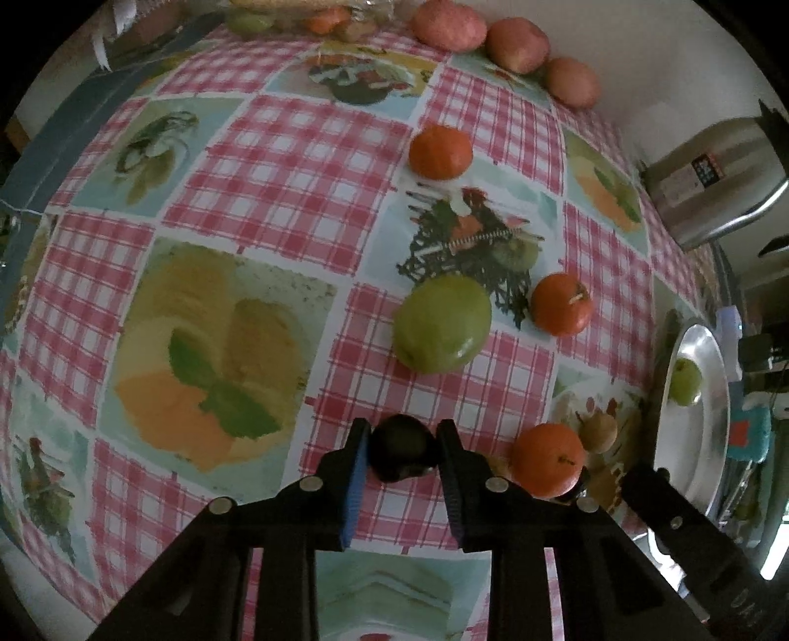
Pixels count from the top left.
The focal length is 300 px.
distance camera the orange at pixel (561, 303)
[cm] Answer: 13.8 cm
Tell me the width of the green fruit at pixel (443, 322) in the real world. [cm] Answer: 4.2 cm
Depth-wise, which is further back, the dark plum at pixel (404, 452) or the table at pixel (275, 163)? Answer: The table
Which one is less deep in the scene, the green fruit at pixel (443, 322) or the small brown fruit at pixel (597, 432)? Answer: The green fruit
